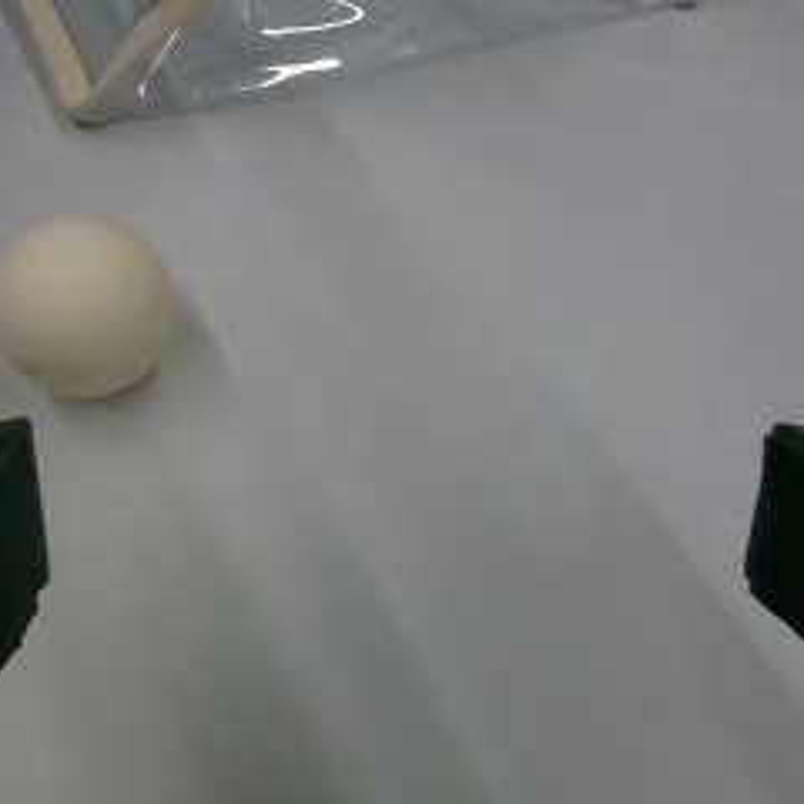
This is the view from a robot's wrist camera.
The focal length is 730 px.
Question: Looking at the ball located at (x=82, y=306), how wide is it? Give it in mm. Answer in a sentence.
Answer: Measured across, the ball located at (x=82, y=306) comes to 38 mm.

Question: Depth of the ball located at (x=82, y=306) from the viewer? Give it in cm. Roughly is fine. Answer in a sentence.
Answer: Relative to the camera, the ball located at (x=82, y=306) sits at a depth of 14 cm.

